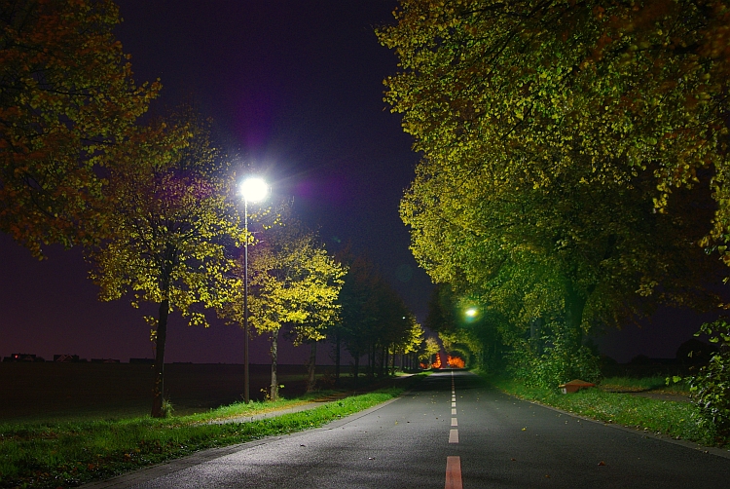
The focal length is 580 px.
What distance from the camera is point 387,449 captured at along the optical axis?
896 cm

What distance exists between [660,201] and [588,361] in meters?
16.0

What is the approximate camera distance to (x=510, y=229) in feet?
69.9

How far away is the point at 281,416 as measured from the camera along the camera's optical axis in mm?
16781

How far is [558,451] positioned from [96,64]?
10934 millimetres

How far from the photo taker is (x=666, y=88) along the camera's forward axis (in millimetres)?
6832

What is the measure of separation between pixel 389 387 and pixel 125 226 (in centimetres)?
2797

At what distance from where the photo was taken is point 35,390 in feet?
146

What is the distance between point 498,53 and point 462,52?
5.28 ft

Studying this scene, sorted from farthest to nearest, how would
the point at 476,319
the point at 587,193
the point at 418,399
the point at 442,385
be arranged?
the point at 476,319
the point at 442,385
the point at 418,399
the point at 587,193

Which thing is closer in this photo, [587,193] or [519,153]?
[519,153]

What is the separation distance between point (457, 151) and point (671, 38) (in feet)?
14.1

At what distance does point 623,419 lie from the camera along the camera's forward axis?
43.9 ft

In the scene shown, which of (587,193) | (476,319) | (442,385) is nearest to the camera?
(587,193)

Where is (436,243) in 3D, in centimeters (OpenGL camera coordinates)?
(325, 7, -2628)

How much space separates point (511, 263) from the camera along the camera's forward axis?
2511cm

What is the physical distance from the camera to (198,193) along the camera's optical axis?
768 inches

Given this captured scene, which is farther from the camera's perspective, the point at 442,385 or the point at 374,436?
the point at 442,385

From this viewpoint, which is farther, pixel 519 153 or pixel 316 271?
pixel 316 271

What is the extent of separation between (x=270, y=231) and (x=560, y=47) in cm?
2286

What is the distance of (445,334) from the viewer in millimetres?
69562

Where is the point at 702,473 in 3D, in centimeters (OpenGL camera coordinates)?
(373, -253, -639)

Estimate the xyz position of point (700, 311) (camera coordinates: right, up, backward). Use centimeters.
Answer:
(1330, -264, -2294)
